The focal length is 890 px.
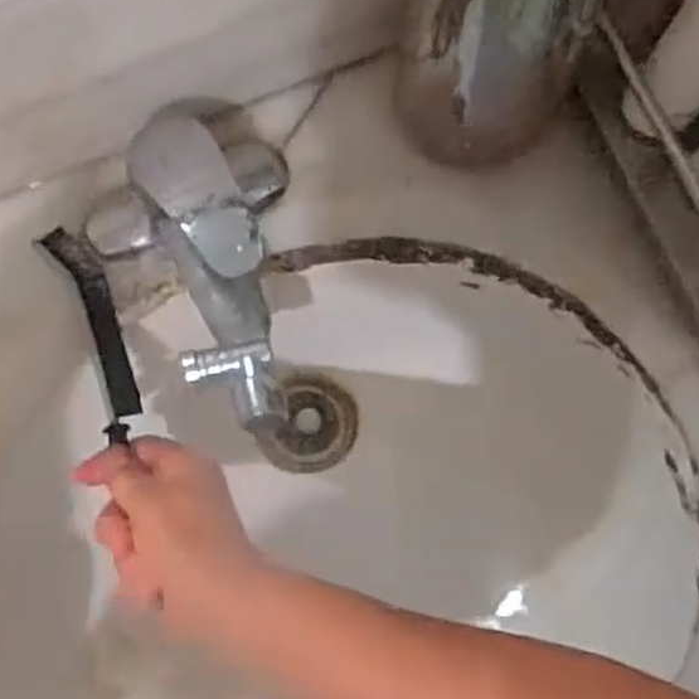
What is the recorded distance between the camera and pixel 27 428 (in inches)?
20.92

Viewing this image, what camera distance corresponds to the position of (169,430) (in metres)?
0.64

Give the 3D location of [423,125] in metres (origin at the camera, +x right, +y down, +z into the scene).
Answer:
(0.043, -0.133, 0.529)

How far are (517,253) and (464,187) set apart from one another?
51 millimetres

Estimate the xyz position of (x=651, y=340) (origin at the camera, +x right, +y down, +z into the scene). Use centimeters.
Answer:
(17.1, -0.5, 52.0)

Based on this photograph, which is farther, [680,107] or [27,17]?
[680,107]

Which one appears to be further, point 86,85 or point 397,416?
point 397,416

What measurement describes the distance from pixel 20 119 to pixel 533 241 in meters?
0.30

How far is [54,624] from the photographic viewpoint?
1.747 ft

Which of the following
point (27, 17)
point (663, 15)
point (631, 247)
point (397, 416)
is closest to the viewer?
point (27, 17)

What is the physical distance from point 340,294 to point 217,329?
0.13 meters

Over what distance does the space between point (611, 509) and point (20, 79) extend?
17.51 inches

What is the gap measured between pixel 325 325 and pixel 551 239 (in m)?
0.15

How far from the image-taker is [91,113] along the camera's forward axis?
19.26 inches

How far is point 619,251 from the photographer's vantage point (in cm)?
52.5

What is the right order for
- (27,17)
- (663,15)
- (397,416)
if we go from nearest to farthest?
(27,17), (663,15), (397,416)

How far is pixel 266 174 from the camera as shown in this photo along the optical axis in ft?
1.73

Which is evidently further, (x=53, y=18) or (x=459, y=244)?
(x=459, y=244)

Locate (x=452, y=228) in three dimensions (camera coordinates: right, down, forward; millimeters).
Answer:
(62, -73, 542)

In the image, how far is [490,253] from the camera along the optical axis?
0.54m

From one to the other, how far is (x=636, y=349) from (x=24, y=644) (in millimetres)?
402

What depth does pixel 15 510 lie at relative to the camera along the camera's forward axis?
526 millimetres

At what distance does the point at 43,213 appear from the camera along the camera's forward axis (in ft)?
1.70
